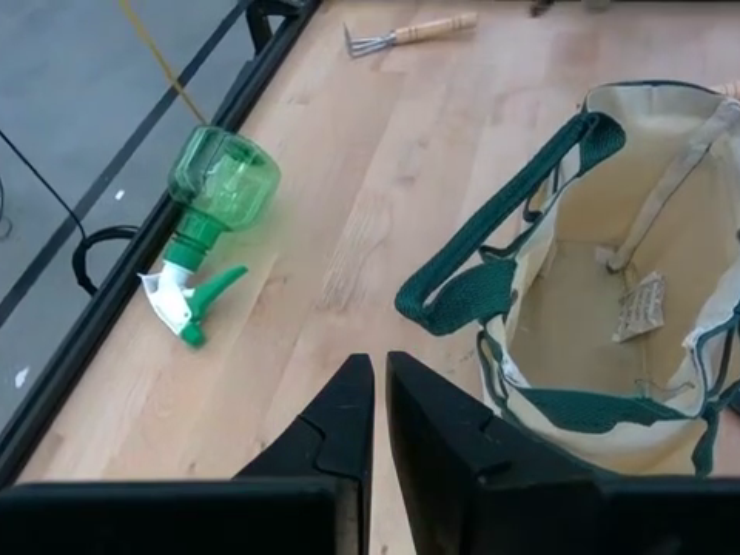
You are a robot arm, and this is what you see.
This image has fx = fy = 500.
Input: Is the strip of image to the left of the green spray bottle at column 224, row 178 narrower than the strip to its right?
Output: yes
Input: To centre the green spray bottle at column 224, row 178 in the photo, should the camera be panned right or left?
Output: left
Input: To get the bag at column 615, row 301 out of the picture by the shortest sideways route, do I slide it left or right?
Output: right
